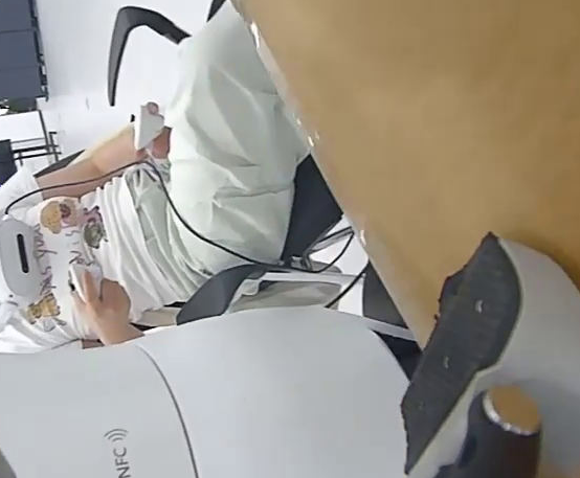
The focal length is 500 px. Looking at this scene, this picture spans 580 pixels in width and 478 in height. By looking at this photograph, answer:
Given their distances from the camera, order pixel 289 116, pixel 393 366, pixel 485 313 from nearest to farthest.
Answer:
pixel 485 313 → pixel 393 366 → pixel 289 116

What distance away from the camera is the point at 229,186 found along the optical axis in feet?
2.158

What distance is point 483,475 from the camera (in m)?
0.070

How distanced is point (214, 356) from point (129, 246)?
56.8 centimetres

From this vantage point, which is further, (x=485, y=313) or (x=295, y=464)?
(x=295, y=464)

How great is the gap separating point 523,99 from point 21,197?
1.007 meters

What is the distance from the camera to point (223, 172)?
0.638 metres

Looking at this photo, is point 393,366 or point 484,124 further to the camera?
point 393,366

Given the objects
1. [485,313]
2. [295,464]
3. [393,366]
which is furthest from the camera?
[393,366]

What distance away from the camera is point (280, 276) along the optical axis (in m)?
0.782

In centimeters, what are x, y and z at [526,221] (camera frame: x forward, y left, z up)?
(10.2, -4.5, 0.3)

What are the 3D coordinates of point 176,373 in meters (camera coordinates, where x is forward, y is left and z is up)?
(0.308, 0.073, -0.086)

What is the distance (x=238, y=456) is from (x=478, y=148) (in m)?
0.238

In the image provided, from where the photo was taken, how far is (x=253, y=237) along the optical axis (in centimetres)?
72.2

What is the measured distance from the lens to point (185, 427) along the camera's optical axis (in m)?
0.282

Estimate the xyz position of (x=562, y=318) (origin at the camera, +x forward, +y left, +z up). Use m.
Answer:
(0.087, -0.045, -0.013)

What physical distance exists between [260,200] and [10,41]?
5366 mm

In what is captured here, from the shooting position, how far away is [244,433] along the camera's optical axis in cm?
29.2

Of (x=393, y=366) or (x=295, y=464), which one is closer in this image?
(x=295, y=464)

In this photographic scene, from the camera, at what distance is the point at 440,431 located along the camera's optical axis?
0.269 ft

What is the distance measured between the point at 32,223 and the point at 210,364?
2.291 ft

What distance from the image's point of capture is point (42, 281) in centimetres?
83.9

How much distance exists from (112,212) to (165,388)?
0.633 m
